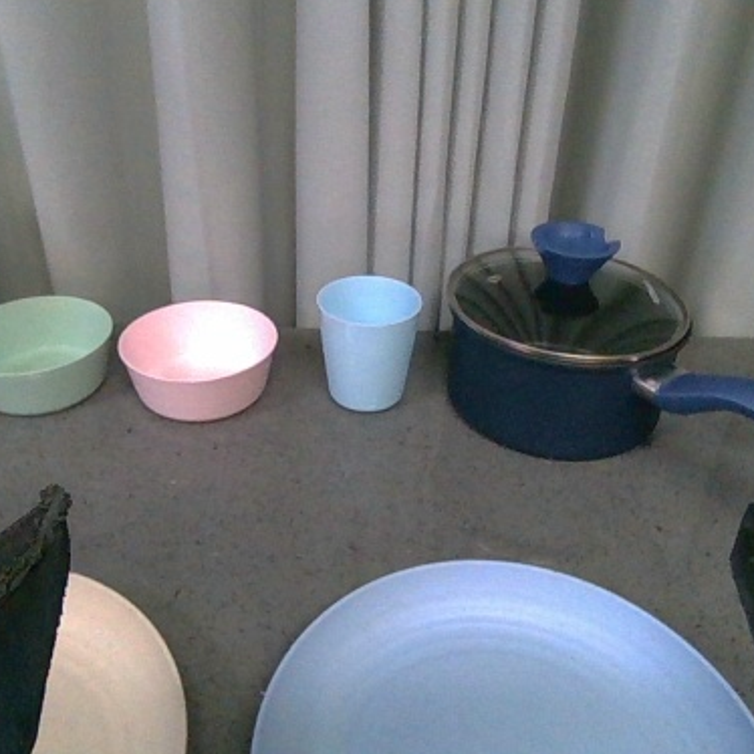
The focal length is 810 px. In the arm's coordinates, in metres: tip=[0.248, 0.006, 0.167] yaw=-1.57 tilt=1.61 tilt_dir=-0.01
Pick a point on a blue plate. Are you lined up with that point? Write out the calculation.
Blue plate: at (521, 702)
Spot straight below the gripper: below the image
Offset right in the image: about 0.078 m
Offset up in the image: about 0.184 m
Image right, in the arm's axes = (cos(yaw), sin(yaw)) = (cos(-1.57), sin(-1.57)) = (0.001, -1.000)
Image up, in the arm's axes = (-sin(yaw), cos(yaw)) = (1.000, 0.001)
Move = offset right * image right + offset up * image up = 0.078 * (0.001, -1.000) + 0.184 * (1.000, 0.001) = (0.184, -0.078) m
Target = tip + move = (0.248, 0.006) + (0.184, -0.078) = (0.432, -0.072) m
Distance to move = sqrt(0.184^2 + (-0.078)^2) = 0.200 m
Lined up (within 0.02 m)? 0.200 >= 0.02, so no
